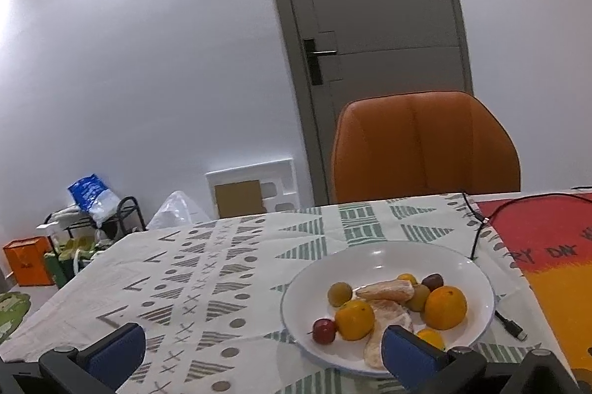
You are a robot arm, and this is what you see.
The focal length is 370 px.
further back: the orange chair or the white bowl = orange chair
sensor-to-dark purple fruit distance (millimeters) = 346
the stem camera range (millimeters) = 325
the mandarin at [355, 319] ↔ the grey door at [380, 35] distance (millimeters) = 1615
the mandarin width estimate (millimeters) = 36
